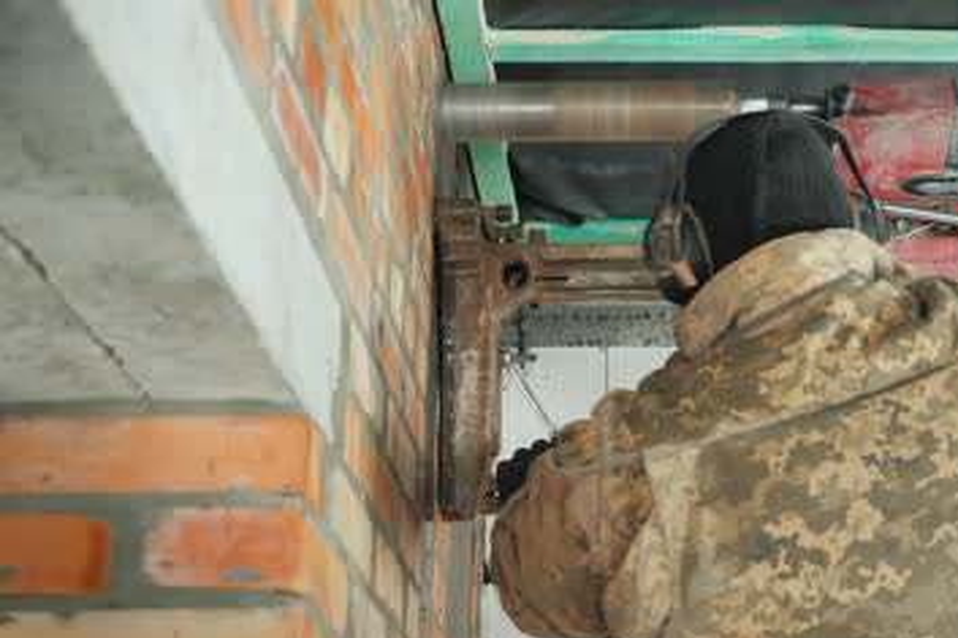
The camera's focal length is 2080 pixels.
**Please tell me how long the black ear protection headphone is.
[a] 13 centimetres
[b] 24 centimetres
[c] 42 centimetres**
[b]

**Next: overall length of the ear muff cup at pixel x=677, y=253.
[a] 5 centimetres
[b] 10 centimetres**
[b]

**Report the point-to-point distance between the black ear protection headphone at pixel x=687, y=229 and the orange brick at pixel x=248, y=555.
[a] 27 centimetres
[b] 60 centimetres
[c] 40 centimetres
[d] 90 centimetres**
[b]

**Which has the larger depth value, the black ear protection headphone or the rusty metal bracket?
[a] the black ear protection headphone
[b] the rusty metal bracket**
[b]

